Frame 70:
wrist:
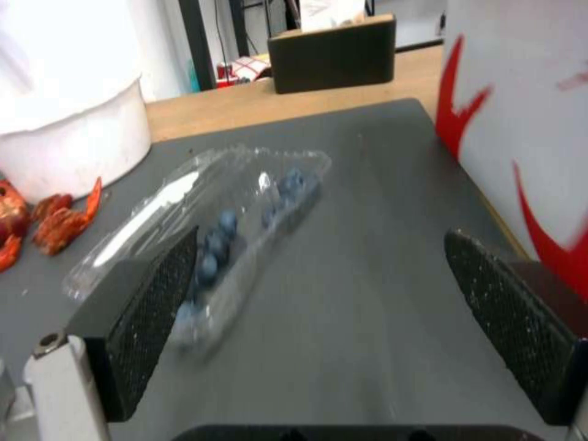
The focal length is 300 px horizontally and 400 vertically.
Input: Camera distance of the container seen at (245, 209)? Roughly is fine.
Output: It's roughly 0.33 m from the lens.
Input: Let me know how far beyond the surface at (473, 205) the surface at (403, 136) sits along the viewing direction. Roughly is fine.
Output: I'd say 0.12 m.
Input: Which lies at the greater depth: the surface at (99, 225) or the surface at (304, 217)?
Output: The surface at (99, 225), I'd say.
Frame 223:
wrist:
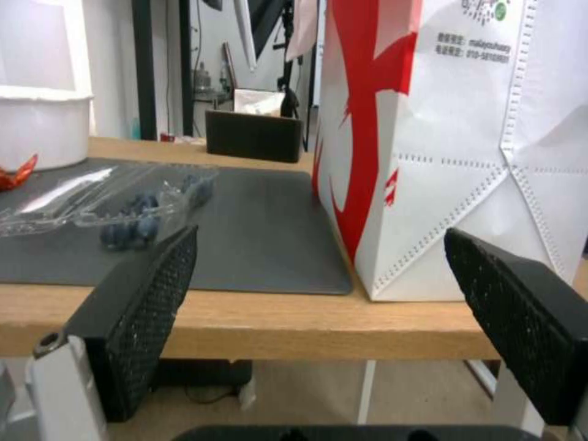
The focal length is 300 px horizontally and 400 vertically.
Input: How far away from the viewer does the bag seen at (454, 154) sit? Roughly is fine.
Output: 0.21 m or so.
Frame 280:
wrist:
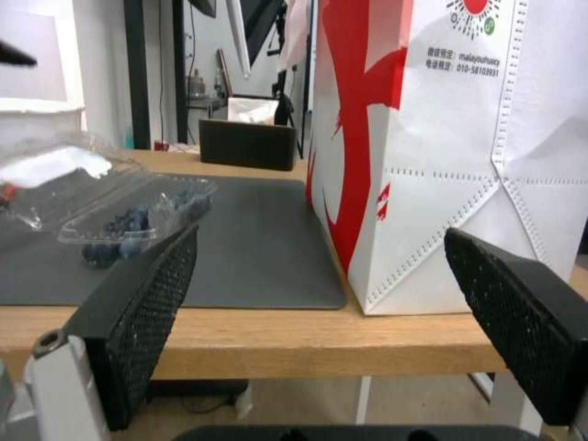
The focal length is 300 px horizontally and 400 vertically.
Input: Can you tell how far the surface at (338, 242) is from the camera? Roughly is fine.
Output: About 0.30 m.
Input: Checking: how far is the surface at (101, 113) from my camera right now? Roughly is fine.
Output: About 0.84 m from the camera.
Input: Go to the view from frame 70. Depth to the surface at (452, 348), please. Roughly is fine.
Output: The depth is 0.18 m.
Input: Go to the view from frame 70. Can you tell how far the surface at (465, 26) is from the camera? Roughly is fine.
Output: Its depth is about 0.26 m.
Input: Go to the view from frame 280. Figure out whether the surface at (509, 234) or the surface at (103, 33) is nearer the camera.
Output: It looks like the surface at (509, 234) is nearer.
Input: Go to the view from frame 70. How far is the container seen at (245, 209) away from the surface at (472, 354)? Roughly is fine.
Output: Roughly 0.23 m.
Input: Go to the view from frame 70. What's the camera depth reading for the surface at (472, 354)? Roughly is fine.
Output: It's 0.18 m away.
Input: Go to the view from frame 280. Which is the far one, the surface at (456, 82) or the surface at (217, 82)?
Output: The surface at (217, 82) is the farther one.
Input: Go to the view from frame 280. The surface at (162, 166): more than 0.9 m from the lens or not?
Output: No.
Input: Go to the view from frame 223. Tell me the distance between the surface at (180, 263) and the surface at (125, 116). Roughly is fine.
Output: 1.02 m
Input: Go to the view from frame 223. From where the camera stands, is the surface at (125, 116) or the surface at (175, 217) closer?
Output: the surface at (175, 217)
